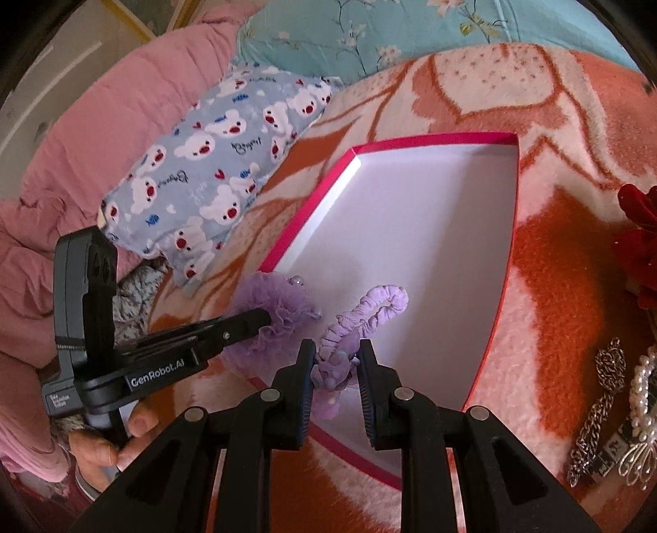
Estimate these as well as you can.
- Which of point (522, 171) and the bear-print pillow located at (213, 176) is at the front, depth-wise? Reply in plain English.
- Weighing point (522, 171) against the bear-print pillow located at (213, 176) for camera distance, the nearer is point (522, 171).
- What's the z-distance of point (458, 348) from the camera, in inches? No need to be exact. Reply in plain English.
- Point (458, 348) has a depth from the camera of 5 in.
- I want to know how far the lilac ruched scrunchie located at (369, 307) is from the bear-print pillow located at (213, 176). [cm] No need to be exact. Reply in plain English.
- The estimated distance from the bear-print pillow located at (213, 176) to the lilac ruched scrunchie located at (369, 307) is 38 cm.
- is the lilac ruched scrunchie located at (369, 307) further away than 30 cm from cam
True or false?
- false
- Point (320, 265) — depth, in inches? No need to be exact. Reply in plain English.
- Point (320, 265) has a depth from the camera of 9 in.
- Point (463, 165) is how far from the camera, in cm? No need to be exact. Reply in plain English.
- From where the picture was taken, point (463, 165) is about 21 cm away.
